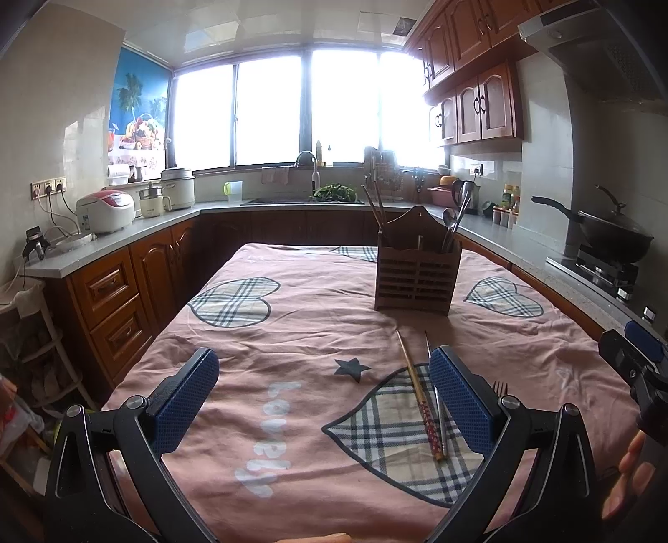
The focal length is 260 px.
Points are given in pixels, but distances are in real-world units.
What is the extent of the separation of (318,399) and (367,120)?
2318 millimetres

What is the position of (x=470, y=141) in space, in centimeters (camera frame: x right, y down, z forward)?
(90.2, -80.0, 121.8)

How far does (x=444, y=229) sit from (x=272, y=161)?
6.691 feet

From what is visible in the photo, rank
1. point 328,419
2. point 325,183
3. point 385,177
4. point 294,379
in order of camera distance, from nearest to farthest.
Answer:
1. point 328,419
2. point 294,379
3. point 385,177
4. point 325,183

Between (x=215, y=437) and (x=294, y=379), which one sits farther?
(x=294, y=379)

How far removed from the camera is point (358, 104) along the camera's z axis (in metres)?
1.929

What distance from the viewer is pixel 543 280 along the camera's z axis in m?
0.493

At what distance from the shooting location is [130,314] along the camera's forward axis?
902mm

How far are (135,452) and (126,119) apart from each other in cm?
229.4

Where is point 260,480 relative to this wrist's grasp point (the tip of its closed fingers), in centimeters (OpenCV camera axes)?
(-5.0, 13.7, 2.9)

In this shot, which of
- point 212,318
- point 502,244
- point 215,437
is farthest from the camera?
point 502,244

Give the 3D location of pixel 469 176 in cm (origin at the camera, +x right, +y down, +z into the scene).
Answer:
(118.3, -78.3, 171.8)

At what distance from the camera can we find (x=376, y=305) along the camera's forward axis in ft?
1.494

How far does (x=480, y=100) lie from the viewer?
3.225 feet

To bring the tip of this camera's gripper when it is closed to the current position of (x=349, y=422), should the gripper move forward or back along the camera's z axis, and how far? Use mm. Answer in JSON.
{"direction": "forward", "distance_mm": 101}

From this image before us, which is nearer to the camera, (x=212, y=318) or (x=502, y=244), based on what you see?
(x=212, y=318)

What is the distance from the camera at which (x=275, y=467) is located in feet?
0.576

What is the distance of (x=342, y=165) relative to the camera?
197.9 cm

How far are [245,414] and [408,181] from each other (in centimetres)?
194.2

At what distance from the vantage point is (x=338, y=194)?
1707 mm

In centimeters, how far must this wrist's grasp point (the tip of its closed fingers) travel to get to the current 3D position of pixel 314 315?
30.2

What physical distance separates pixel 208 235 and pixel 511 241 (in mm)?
1688

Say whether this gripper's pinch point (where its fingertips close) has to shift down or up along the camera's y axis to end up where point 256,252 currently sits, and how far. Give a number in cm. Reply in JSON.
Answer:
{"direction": "up", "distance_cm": 9.8}

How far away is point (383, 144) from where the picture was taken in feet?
6.702

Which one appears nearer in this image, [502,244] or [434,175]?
[502,244]

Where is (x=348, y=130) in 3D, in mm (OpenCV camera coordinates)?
(237, -1269, 2015)

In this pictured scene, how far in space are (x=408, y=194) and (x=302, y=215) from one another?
880 millimetres
